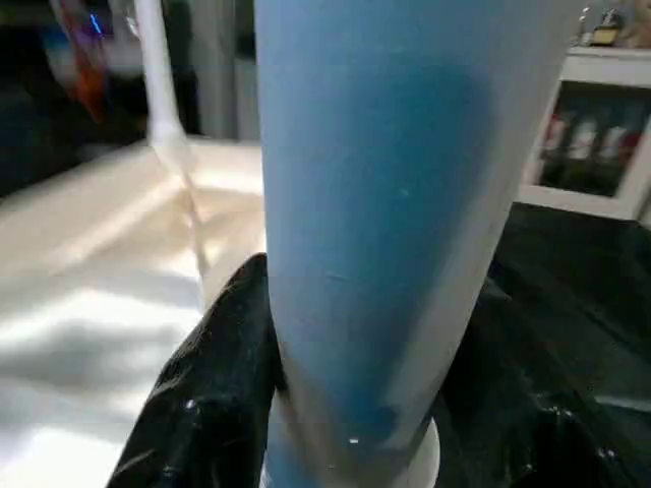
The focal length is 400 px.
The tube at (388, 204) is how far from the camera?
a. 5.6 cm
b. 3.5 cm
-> a. 5.6 cm
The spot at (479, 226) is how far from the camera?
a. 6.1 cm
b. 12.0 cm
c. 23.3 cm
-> a. 6.1 cm
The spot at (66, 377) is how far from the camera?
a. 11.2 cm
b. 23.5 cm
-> b. 23.5 cm
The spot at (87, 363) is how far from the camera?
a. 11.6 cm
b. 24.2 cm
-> b. 24.2 cm
